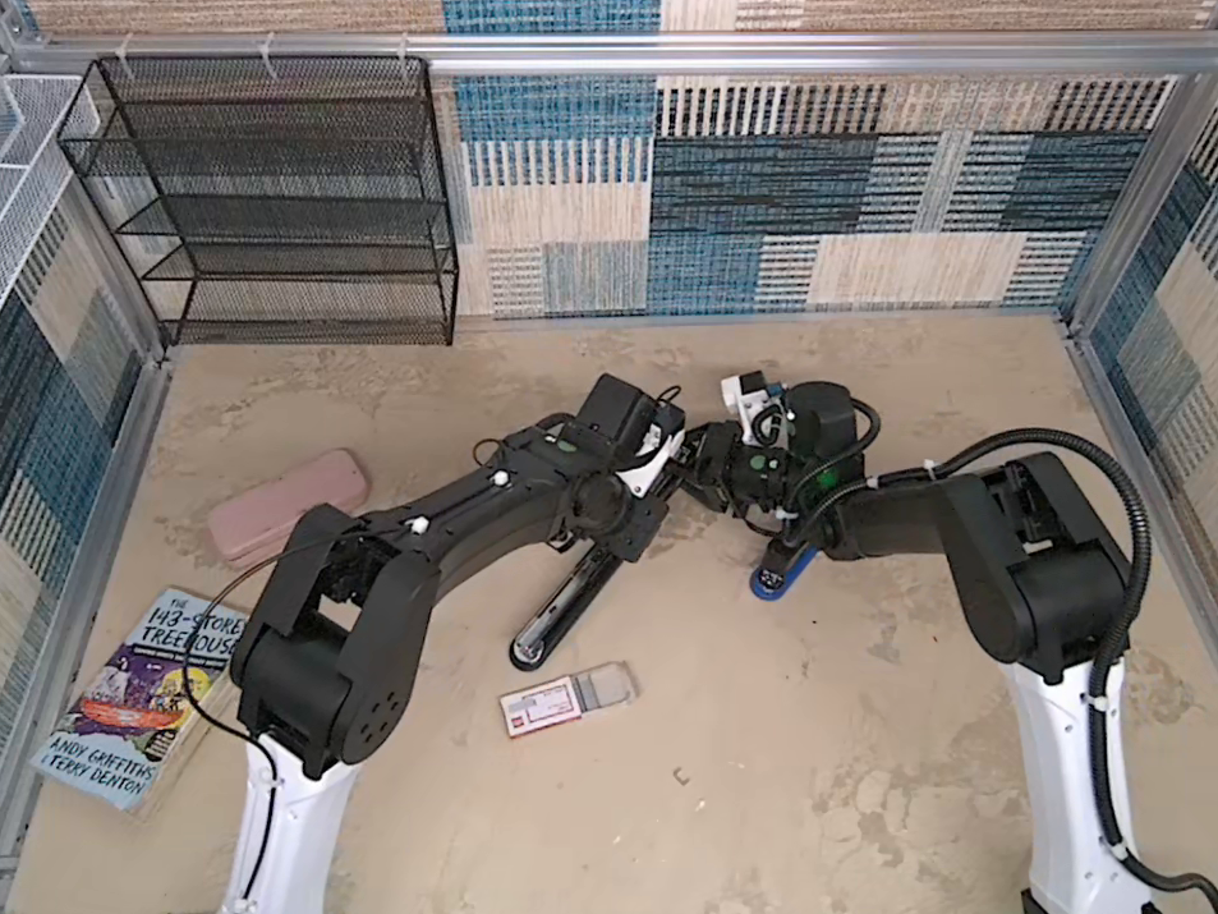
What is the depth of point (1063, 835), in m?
0.647
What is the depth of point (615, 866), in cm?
82.8
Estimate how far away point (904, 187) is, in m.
1.154
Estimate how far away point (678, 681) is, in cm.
93.1
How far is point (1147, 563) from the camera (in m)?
0.579
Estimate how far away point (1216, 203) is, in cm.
103.0
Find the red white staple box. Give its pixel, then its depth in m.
(548, 703), 0.905 m
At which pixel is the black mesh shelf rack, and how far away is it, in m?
(257, 200), 1.125 m
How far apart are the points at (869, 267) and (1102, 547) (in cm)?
66.4
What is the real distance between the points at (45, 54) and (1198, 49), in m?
1.152
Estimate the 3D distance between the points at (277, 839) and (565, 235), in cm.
78.1
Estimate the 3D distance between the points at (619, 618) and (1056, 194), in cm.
72.9
